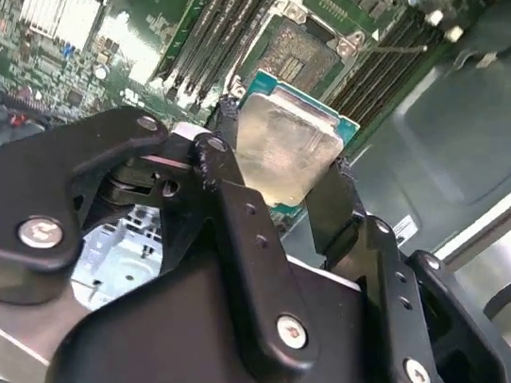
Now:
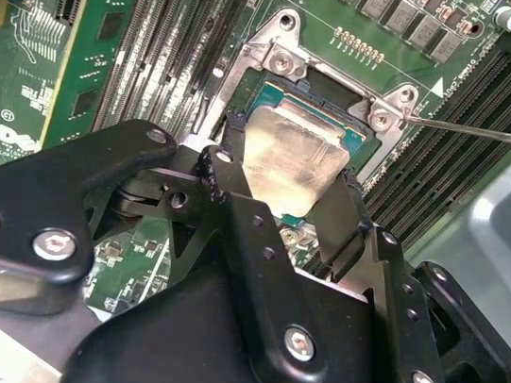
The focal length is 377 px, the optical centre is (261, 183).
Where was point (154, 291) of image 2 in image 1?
hidden
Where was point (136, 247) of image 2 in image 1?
hidden
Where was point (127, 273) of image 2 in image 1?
hidden
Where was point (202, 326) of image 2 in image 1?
on the gripper
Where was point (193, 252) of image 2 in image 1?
on the gripper
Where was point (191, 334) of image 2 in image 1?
on the gripper
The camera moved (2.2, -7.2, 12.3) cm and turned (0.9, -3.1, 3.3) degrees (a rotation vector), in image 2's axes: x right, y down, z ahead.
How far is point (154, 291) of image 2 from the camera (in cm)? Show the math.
In image 1: hidden, so can't triangulate
Depth ≈ 20.9 cm
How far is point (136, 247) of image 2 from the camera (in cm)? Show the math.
In image 1: hidden, so can't triangulate
Depth ≈ 19.3 cm
